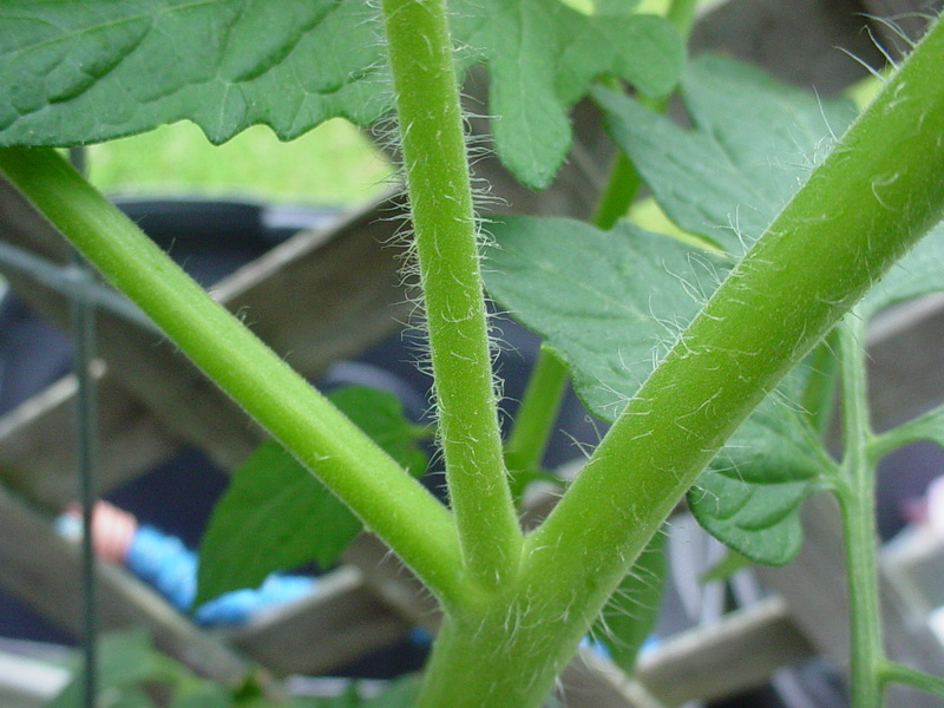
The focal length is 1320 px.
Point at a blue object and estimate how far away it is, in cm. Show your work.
Position in the image: (183, 582)
Opposite edges: (126, 558), (308, 594)
Apparent span = sqrt((308 - 126)**2 + (594 - 558)**2) = 186 px
Real span ~ 7.9 cm
Distance from the camera = focal length * real span / apparent span = 1320 * 7.9 / 186 = 56.1 cm
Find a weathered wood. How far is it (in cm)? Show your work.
Position in the image: (322, 628)
Opposite edges: (233, 644), (398, 614)
Apparent span = sqrt((398 - 233)**2 + (644 - 614)**2) = 168 px
Real span ~ 6.8 cm
Distance from the camera = focal length * real span / apparent span = 1320 * 6.8 / 168 = 53.4 cm
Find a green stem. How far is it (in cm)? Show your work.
Position in the image: (537, 412)
Opposite edges: (518, 470), (555, 354)
Apparent span = sqrt((555 - 518)**2 + (470 - 354)**2) = 122 px
Real span ~ 3.1 cm
Distance from the camera = focal length * real span / apparent span = 1320 * 3.1 / 122 = 33.5 cm
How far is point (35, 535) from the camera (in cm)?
50.8
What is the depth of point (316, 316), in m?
0.44
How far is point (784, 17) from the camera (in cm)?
39.7
